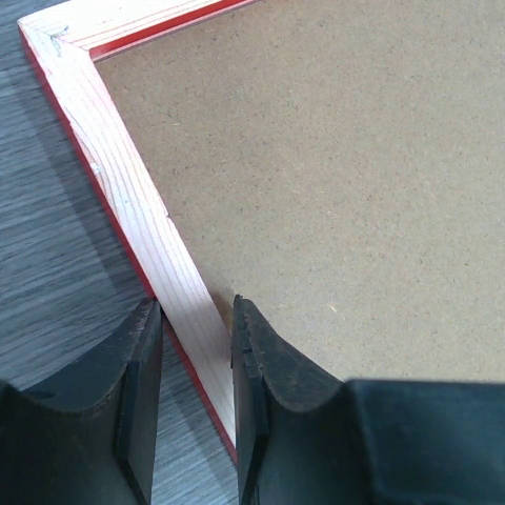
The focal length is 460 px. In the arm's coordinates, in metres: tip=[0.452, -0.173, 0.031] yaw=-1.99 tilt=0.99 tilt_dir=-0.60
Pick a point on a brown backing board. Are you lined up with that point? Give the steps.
Brown backing board: at (392, 146)
Going straight down, the gripper lands at: (193, 310)
Error right in the picture ≈ 0.079 m
Error up in the picture ≈ 0.063 m
Picture right, in the arm's axes = (cos(yaw), sin(yaw)) = (cos(-1.99), sin(-1.99)) = (-0.407, -0.913)
Picture up, in the arm's axes = (-sin(yaw), cos(yaw)) = (0.913, -0.407)
Move = error right × picture right + error up × picture up = 0.079 × (-0.407, -0.913) + 0.063 × (0.913, -0.407) = (0.025, -0.098) m
Target = tip + move = (0.452, -0.173) + (0.025, -0.098) = (0.477, -0.271) m
Length of the move = √(0.025² + (-0.098)²) = 0.101 m
Lined up (within 0.02 m)? 0.101 ≥ 0.02, so no
